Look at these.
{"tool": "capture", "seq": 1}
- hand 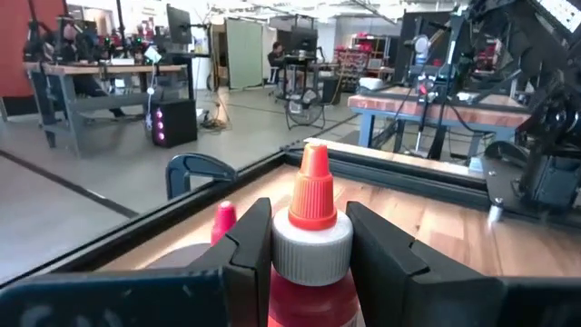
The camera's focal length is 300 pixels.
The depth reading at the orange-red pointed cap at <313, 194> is 8.9 centimeters.
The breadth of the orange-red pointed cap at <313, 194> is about 1.2 centimeters.
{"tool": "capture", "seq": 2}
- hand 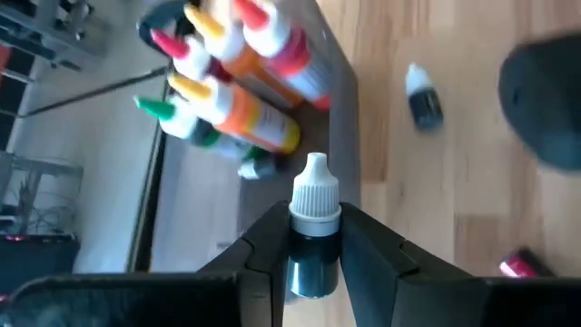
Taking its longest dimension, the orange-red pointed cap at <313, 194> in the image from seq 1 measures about 2.6 centimeters.
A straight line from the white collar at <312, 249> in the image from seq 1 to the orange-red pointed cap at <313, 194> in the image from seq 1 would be 1.6 centimeters long.
